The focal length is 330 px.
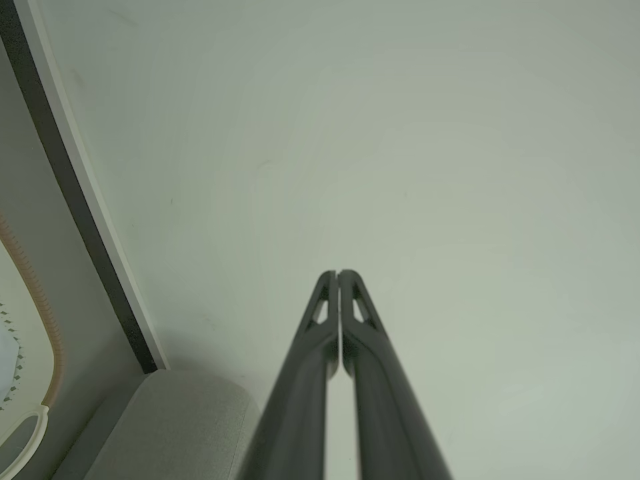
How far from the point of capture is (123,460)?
20.63 inches

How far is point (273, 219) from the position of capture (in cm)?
61.1

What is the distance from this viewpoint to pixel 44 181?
0.568m

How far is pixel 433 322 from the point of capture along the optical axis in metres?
0.713

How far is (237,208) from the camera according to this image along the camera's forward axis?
606 millimetres

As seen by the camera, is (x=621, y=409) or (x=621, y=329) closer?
(x=621, y=329)

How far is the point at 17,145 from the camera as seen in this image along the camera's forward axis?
51.8cm

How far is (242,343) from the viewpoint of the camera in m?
0.783

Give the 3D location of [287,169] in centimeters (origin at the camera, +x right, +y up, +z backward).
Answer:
(-5.5, 12.1, -56.2)

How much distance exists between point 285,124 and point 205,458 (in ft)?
1.895

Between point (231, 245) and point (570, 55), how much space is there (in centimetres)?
63.2

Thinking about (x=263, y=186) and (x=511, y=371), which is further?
(x=511, y=371)

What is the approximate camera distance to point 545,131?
1.647 ft

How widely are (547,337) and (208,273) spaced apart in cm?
76.9

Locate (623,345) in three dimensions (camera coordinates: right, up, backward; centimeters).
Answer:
(70.5, -24.3, -69.5)

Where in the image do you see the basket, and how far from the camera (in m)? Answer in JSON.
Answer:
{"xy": [31, 293], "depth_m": 0.385}

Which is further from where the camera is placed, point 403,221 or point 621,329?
point 621,329

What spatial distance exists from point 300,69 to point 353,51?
81 millimetres
